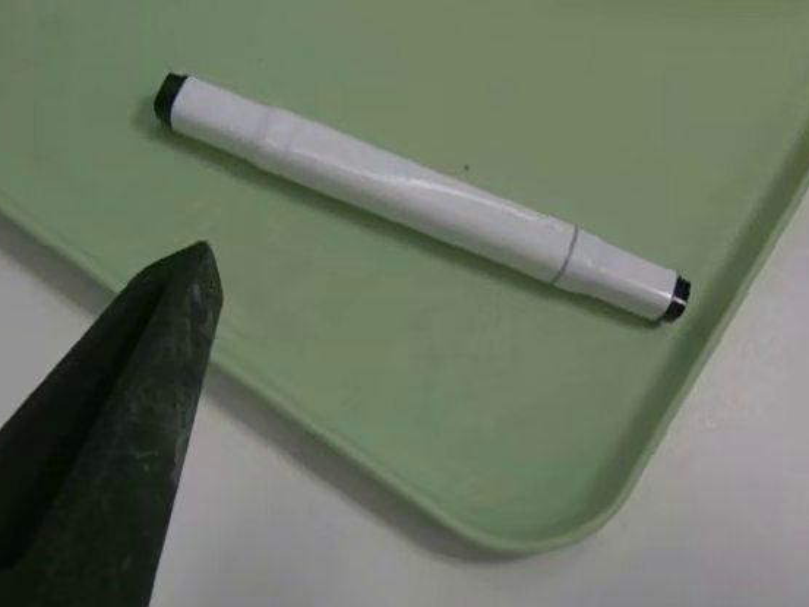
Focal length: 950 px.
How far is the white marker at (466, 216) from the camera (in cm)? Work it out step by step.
Physical span ≈ 15.3 cm
Opposite edges: (158, 93), (685, 304)
Span in the image = sqrt((685 - 158)^2 + (304 - 93)^2) = 568 px
Depth = focal length * physical span / span in the image = 950 * 15.3 / 568 = 25.6 cm
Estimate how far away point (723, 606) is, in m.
0.260
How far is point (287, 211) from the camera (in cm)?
25.9
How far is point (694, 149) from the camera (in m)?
0.292
